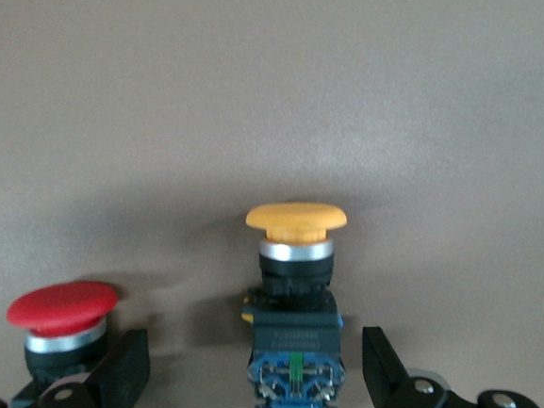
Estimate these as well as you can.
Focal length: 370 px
Going by depth from the camera, is pixel <235, 365> the nearer one relative to the yellow button @ <296, 300>? True or false? Answer: false
I'd like to know which is nearer the camera: pixel <242, 298> or the red-capped button @ <62, 316>. Answer: I'd say the red-capped button @ <62, 316>.
how far between the red-capped button @ <62, 316> and the yellow button @ <296, 300>
I need it in centimeters. Answer: They're about 9.1 cm apart.
